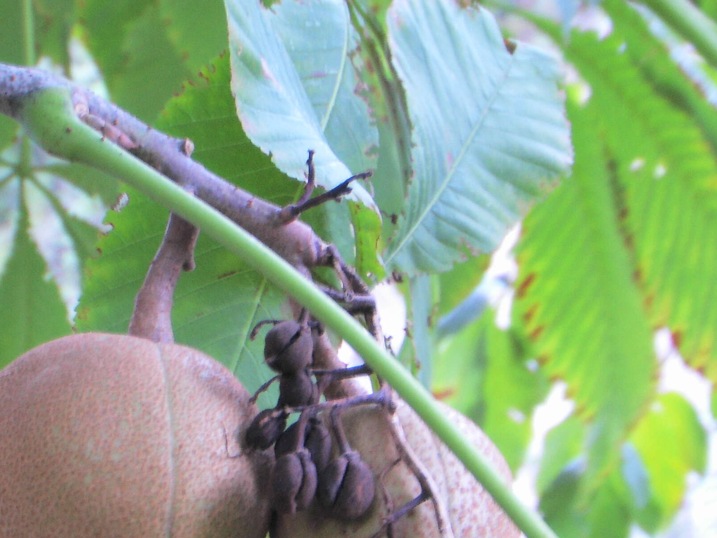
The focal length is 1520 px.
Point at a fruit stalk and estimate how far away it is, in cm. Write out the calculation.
Position in the image: (164, 281)
Edges: (145, 338), (184, 220)
Size in pixels = sqrt((184 - 145)^2 + (338 - 220)^2) = 124 px
Real size ≈ 2.0 cm
Depth = focal length * real size / size in pixels = 1520 * 2.0 / 124 = 24.5 cm
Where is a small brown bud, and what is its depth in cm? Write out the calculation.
Position in the image: (348, 487)
Edges: (345, 520), (348, 451)
Size in pixels = sqrt((348 - 345)^2 + (520 - 451)^2) = 69 px
Real size ≈ 1.0 cm
Depth = focal length * real size / size in pixels = 1520 * 1.0 / 69 = 22.0 cm
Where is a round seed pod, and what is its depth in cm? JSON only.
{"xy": [105, 485], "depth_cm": 21.6}
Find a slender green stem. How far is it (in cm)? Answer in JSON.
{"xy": [250, 249], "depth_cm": 20.2}
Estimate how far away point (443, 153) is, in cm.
25.7
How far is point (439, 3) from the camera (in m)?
0.265
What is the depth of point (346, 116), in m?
0.263
